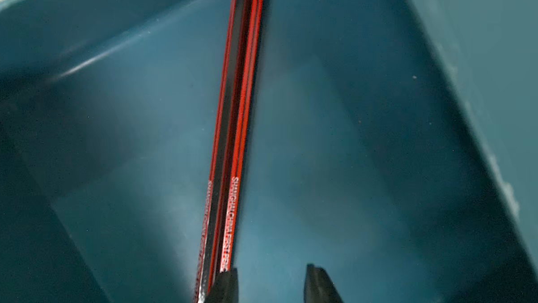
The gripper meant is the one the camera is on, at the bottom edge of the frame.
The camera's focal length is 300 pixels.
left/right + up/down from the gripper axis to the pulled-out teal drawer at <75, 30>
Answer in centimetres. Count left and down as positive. [6.6, -6.6]
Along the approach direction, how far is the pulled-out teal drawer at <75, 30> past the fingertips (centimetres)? 3.9
